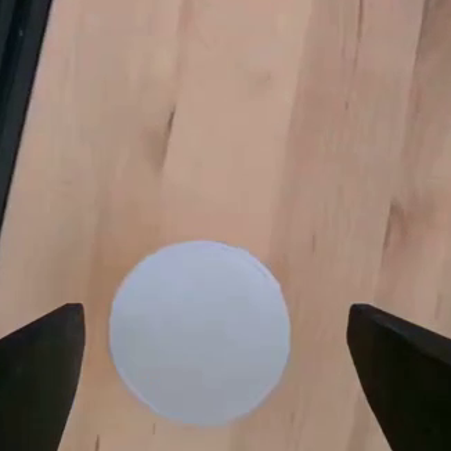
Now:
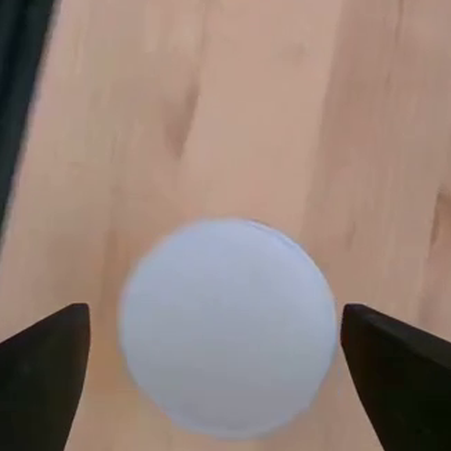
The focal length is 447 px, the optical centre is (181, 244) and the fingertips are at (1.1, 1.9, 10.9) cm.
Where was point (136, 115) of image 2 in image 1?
[119, 136]
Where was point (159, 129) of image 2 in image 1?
[140, 150]
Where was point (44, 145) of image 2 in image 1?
[37, 160]
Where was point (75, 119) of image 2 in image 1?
[64, 137]
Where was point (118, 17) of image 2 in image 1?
[102, 46]
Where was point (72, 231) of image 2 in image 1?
[63, 238]
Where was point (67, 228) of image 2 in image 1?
[58, 235]
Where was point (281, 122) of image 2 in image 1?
[250, 144]
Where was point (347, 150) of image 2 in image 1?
[310, 168]
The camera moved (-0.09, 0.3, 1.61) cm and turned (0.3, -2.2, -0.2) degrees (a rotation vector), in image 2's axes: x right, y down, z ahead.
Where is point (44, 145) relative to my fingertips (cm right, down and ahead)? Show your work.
Same point in image 1: (37, 160)
Lens distortion: small
With the camera's turn undone = (37, 160) rotated by (-0.3, 2.2, 0.2) degrees = (56, 163)
Disparity in y = 163 - 145 = 18 px
Pixels from centre = 163 - 244 = -81 px
Depth = (focal length * move down - pixels from centre * move ahead) / disparity = (447 * 0.3 - (-81) * 1.61) / 18 = (134.1 - (-130.41)) / 18 = 264.51 / 18 = 14.7 cm
Right of the camera = (x - centre x) * depth / focal length = (44 - 181) * 14.7 / 447 = -4.5 cm
Down from the camera = (y - centre y) * depth / focal length = (145 - 244) * 14.7 / 447 = -3.3 cm
From the fingertips = (right, down, depth) - fingertips = (-4.5, -3.3, 14.7) - (1.1, 1.9, 10.9) = (-5.6, -5.2, 3.8) cm
Between the fingers? no
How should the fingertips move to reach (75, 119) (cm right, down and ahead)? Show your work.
Same point in image 1: (64, 137)
Lens distortion: small
With the camera's turn undone = (64, 137) rotated by (-0.3, 2.2, 0.2) degrees = (83, 140)
Disparity in y = 140 - 119 = 21 px
Pixels from centre = 140 - 244 = -104 px
Depth = (focal length * move down - pixels from centre * move ahead) / disparity = (447 * 0.3 - (-104) * 1.61) / 21 = (134.1 - (-167.44)) / 21 = 301.54 / 21 = 14.4 cm
Right of the camera = (x - centre x) * depth / focal length = (75 - 181) * 14.4 / 447 = -3.4 cm
Down from the camera = (y - centre y) * depth / focal length = (119 - 244) * 14.4 / 447 = -4.0 cm
From the fingertips = (right, down, depth) - fingertips = (-3.4, -4.0, 14.4) - (1.1, 1.9, 10.9) = (-4.5, -5.9, 3.5) cm
Between the fingers? no
